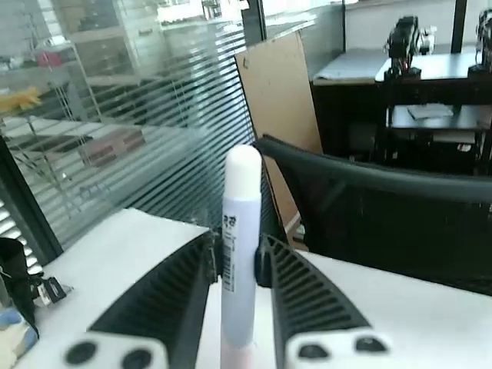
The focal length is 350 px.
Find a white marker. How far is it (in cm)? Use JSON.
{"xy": [241, 213], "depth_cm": 12.8}
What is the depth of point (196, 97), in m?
1.164
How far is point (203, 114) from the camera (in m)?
1.203
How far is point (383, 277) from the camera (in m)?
0.571
